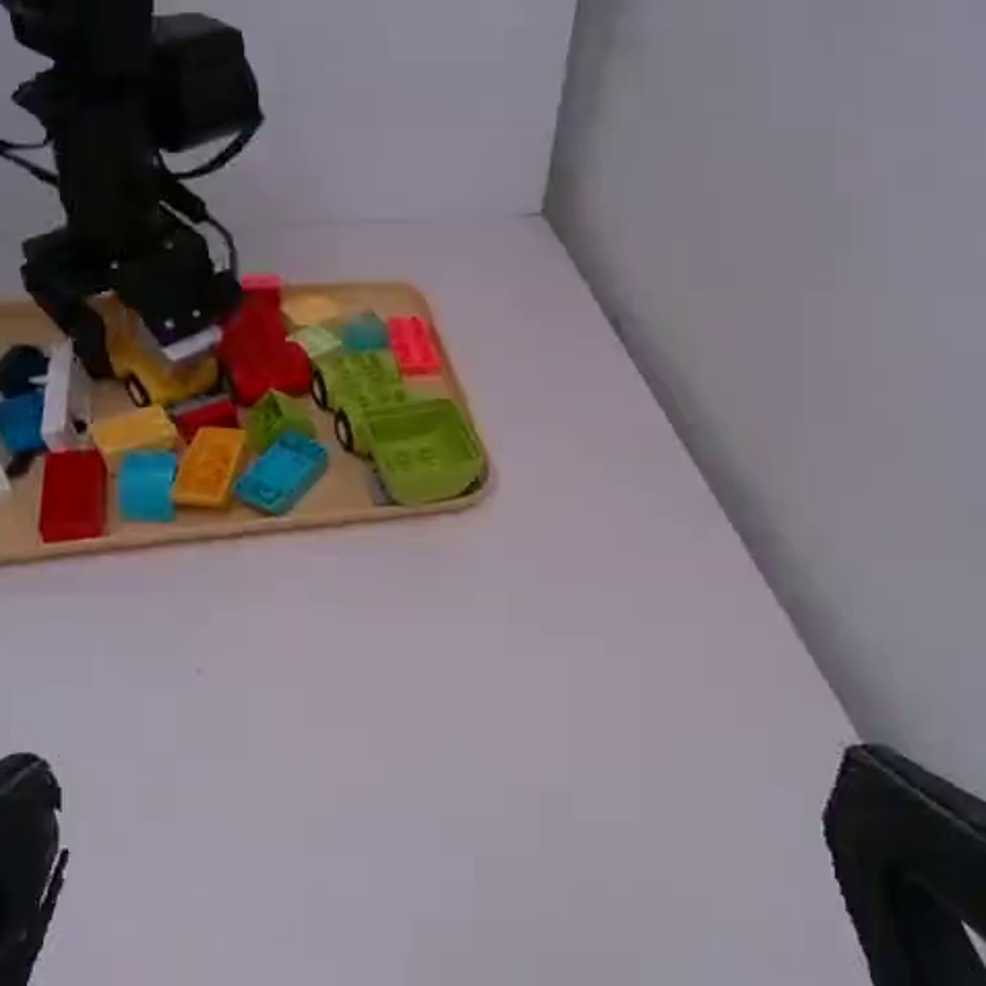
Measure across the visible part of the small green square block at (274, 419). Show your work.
True span ≈ 4.2 cm
Edges: (247, 427), (307, 411)
Span in pixels = √((307 − 247)² + (427 − 411)²) = 62 px
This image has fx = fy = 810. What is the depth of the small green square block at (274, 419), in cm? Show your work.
Depth = focal length × true span / span in pixels = 810 × 4.2 / 62 = 54.9 cm
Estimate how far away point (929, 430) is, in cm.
41.3
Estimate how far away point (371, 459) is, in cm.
55.4
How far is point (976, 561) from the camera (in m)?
0.39
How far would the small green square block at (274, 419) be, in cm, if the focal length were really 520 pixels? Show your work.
Depth = focal length × true span / span in pixels = 520 × 4.2 / 62 = 35.2 cm
